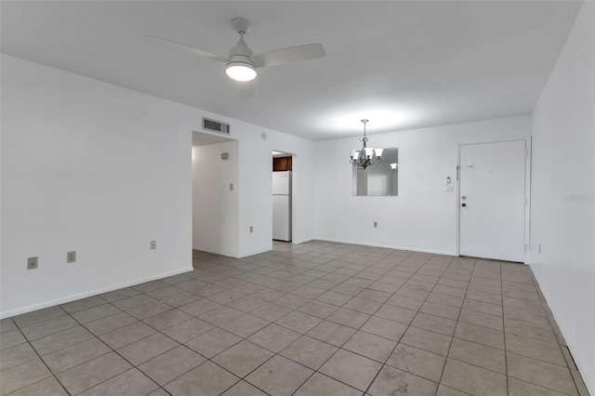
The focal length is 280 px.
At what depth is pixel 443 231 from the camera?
17.1ft

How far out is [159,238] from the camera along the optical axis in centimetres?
379

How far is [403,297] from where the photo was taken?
3170 mm

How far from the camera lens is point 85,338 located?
7.48 feet

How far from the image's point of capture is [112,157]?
330cm

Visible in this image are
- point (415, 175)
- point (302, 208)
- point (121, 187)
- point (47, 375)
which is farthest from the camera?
point (302, 208)

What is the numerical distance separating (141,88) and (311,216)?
4.46m

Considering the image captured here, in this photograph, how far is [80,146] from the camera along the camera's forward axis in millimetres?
3061

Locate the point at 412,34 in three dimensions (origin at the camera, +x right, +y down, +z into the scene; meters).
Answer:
(0.91, -1.29, 2.22)

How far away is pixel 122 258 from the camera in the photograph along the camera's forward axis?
342 centimetres

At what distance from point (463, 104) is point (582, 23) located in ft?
7.02

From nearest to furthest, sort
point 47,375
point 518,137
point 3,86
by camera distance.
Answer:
point 47,375, point 3,86, point 518,137

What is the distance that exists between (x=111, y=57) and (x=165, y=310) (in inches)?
97.9

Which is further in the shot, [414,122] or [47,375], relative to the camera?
[414,122]

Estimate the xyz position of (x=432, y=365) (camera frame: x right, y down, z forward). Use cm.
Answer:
(93, 115, 193)

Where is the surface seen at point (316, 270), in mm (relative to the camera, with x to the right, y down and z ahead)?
(290, 1095, 4270)

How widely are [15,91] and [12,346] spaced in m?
2.25

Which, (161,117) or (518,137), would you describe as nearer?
(161,117)

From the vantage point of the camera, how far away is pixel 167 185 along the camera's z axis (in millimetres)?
3871

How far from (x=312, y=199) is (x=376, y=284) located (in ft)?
11.5

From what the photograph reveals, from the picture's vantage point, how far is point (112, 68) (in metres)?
2.86

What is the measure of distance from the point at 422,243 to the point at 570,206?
3.43m

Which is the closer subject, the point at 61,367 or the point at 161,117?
the point at 61,367
